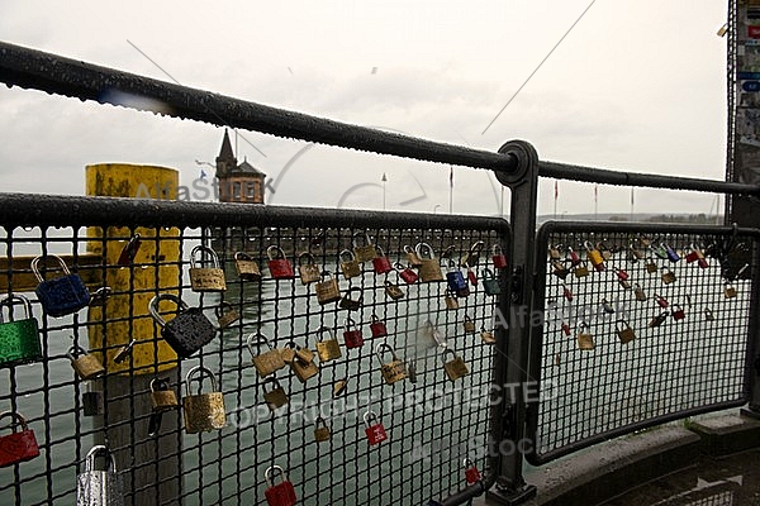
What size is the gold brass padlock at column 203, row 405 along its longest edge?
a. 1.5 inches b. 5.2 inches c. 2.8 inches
c.
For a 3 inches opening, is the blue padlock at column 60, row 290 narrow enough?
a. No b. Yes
b.
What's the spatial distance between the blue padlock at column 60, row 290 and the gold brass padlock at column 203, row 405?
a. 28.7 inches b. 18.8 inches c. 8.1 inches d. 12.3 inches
c.
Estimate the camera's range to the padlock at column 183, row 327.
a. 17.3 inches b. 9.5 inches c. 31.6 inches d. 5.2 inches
c.
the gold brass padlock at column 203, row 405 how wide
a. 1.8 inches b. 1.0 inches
a.
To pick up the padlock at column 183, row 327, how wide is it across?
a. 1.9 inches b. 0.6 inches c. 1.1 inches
a.
